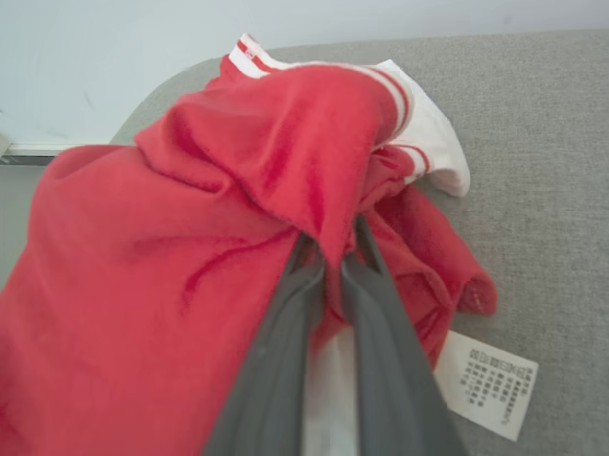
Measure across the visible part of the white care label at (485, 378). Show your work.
Actual size ≈ 2.5 cm
Edge pixels: (469, 420), (497, 348)
Apparent size = √((497 - 469)² + (420 - 348)²) = 77 px
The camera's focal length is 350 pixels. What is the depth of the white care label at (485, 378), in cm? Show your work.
Depth = focal length × actual size / apparent size = 350 × 2.5 / 77 = 11.4 cm
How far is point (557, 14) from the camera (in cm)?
31.1
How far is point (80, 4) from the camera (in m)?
0.398
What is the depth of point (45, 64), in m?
0.495
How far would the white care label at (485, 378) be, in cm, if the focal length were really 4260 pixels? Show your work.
Depth = focal length × actual size / apparent size = 4260 × 2.5 / 77 = 138.3 cm
